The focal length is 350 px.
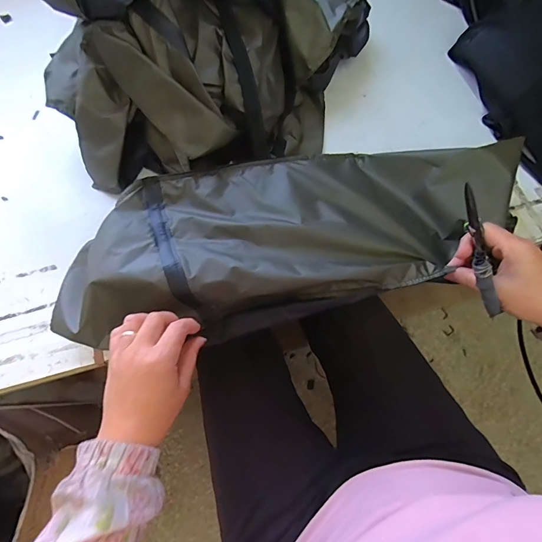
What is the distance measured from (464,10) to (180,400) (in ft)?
2.506

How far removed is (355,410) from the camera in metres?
0.532

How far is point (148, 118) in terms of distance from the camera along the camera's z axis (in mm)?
440

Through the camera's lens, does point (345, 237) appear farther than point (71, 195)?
No

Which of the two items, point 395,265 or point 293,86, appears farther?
point 293,86

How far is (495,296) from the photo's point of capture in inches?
14.04

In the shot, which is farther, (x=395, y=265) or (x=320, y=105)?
(x=320, y=105)

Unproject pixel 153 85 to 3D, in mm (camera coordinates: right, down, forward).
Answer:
(-142, -223, 417)

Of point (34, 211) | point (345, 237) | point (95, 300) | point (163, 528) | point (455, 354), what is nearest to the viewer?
point (95, 300)

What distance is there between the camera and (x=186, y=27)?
0.417 m

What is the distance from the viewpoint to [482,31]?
52.5 centimetres

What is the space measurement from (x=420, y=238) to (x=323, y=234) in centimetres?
13.2

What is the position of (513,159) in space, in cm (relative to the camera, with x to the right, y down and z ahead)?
(30.9, -14.1, 44.0)

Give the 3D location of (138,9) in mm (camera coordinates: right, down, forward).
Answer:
(-149, -294, 388)

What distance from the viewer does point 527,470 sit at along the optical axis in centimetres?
104.4

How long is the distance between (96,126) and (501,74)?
0.582m

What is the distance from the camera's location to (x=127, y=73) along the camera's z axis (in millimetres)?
412

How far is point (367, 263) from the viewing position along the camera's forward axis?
40.4 centimetres

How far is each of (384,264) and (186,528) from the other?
3.392 feet

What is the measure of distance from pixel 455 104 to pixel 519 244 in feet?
1.019

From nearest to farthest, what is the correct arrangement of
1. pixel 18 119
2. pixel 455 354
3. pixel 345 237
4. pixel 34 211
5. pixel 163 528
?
pixel 345 237
pixel 34 211
pixel 18 119
pixel 163 528
pixel 455 354

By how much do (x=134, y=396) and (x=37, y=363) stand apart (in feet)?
0.650

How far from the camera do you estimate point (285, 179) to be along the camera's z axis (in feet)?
1.454
